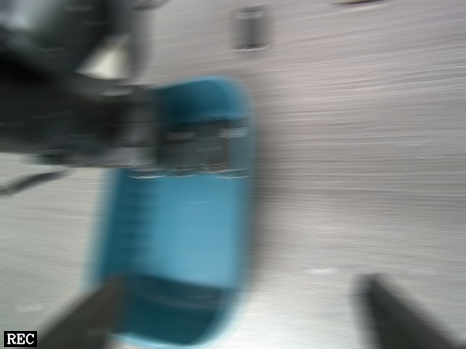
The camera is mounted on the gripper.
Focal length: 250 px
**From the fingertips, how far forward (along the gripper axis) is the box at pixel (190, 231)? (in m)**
Approx. 0.160 meters.

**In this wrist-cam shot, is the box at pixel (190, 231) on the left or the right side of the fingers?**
Left.

